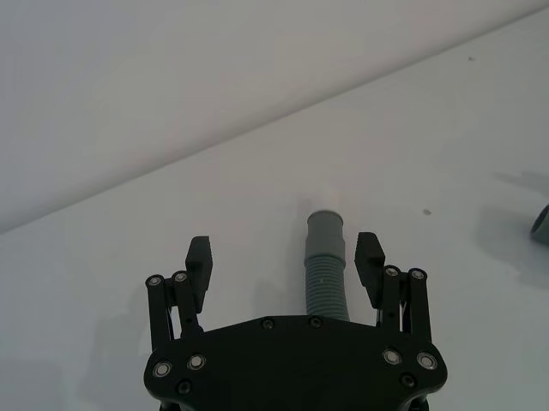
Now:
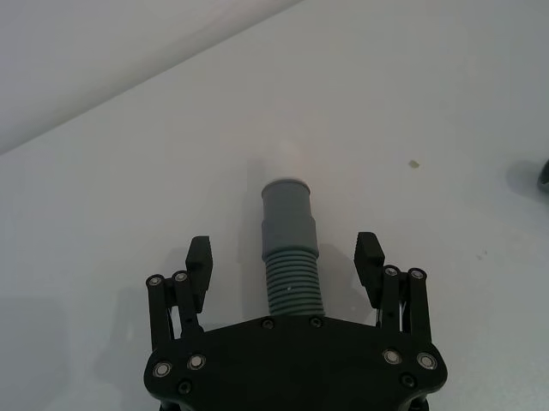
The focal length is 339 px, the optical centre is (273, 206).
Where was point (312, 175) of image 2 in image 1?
[345, 213]
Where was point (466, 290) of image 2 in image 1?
[460, 304]
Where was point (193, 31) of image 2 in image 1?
[265, 109]
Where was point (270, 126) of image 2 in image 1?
[317, 177]
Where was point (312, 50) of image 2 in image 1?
[351, 126]
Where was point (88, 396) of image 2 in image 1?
hidden
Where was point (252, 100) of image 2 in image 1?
[305, 159]
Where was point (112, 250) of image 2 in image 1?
hidden
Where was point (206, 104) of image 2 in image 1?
[272, 160]
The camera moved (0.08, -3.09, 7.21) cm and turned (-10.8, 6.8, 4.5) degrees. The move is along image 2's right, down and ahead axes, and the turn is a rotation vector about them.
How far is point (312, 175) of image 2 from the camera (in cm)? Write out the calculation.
In image 1: (345, 213)
Lens distortion: small
Without the rotation = (345, 213) rotated by (10.8, -6.8, -4.5) degrees = (302, 145)
Parallax in y = 145 - 175 = -30 px
Pixels from centre = 145 - 206 = -61 px
Depth = (focal length * move down - pixels from centre * move ahead) / parallax = (339 * (-3.09) - (-61) * 7.21) / (-30) = (-1047.51 - (-439.81)) / (-30) = -607.7 / (-30) = 20.3 cm
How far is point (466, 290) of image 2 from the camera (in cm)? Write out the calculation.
In image 1: (460, 304)
Lens distortion: small
Without the rotation = (460, 304) rotated by (10.8, -6.8, -4.5) degrees = (410, 222)
Parallax in y = 222 - 290 = -68 px
Pixels from centre = 222 - 206 = 16 px
Depth = (focal length * move down - pixels from centre * move ahead) / parallax = (339 * (-3.09) - 16 * 7.21) / (-68) = (-1047.51 - 115.36) / (-68) = -1162.87 / (-68) = 17.1 cm
